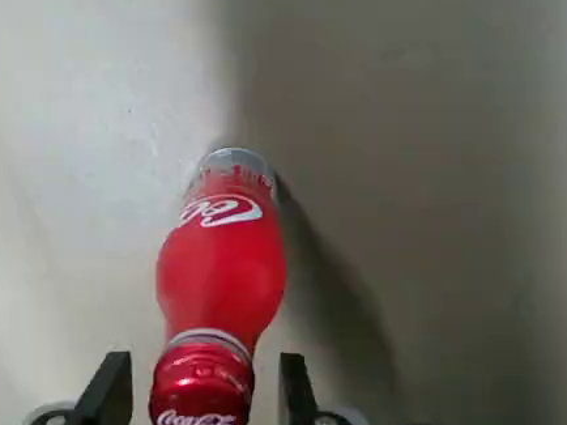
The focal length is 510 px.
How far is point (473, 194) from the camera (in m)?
0.296
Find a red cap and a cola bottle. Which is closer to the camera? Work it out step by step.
Red cap: pixel (203, 377), depth ≈ 12.4 cm
Cola bottle: pixel (221, 268), depth ≈ 16.5 cm
Comparison: 12.4 < 16.5
Closer to the camera: red cap
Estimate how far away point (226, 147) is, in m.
0.295
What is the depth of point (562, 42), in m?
0.262
